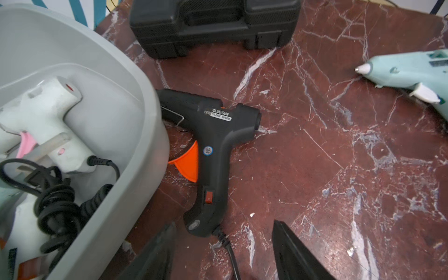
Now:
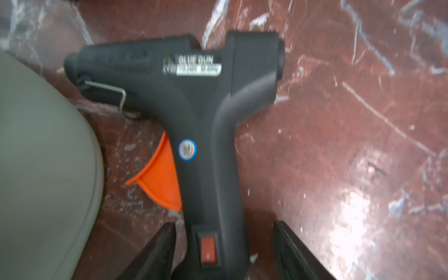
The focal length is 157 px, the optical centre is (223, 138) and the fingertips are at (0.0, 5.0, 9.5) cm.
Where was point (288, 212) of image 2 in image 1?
[273, 190]
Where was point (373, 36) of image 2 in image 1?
[318, 109]
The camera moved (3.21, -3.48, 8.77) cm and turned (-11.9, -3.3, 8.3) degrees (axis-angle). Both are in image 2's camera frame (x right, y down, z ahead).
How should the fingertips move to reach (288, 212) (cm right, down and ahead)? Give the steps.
In image 1: (273, 190)
Lens distortion: small
Without the rotation = (273, 190) rotated by (11.9, 3.3, -8.3) degrees = (285, 148)
Parallax in y = 148 − 212 = -64 px
Pixels from centre = 148 − 138 = 10 px
Depth = (focal length × move down − pixels from centre × move ahead) ÷ parallax = (157 × (-3.48) − 10 × 8.77) ÷ (-64) = (-546.36 − 87.7) ÷ (-64) = -634.06 ÷ (-64) = 9.9 cm
Right of the camera ≈ 4.1 cm
Down from the camera ≈ 4.3 cm
Offset = (right, down, depth) − fingertips = (4.1, 4.3, 9.9) − (0.0, 5.0, 9.5) = (4.1, -0.7, 0.4) cm
Would the fingertips close on that exact spot? maybe
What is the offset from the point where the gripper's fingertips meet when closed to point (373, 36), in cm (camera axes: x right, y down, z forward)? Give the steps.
In image 1: (318, 109)
Lens distortion: small
Without the rotation = (318, 109) rotated by (11.9, 3.3, -8.3) degrees = (330, 55)
Parallax in x = 330 − 373 = -43 px
Pixels from centre = 330 − 223 = 107 px
Depth = (focal length × move right − pixels from centre × move ahead) ÷ parallax = (157 × 3.21 − 107 × 8.77) ÷ (-43) = (503.97 − 938.39) ÷ (-43) = -434.42 ÷ (-43) = 10.1 cm
Right of the camera ≈ 9.7 cm
Down from the camera ≈ -6.2 cm
Offset = (right, down, depth) − fingertips = (9.7, -6.2, 10.1) − (0.0, 5.0, 9.5) = (9.7, -11.2, 0.6) cm
Would the fingertips close on that exact spot? no
